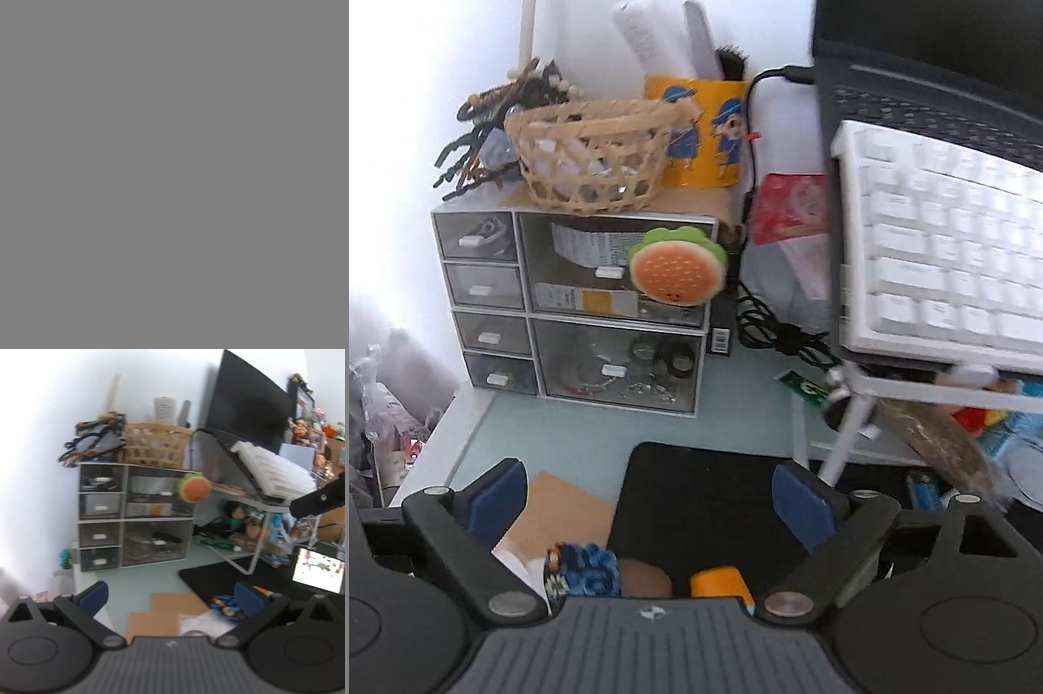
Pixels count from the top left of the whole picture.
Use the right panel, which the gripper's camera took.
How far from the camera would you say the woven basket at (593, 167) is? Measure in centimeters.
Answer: Close to 26.7 centimeters.
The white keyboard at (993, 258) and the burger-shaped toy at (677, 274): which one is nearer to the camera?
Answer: It's the white keyboard.
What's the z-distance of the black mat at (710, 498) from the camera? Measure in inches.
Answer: Around 13.7 inches.
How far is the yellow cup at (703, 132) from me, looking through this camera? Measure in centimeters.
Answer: The depth is 33.5 centimeters.
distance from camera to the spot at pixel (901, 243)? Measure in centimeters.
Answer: Around 21.8 centimeters.
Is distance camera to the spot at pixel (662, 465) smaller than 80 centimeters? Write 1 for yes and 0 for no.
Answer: 1
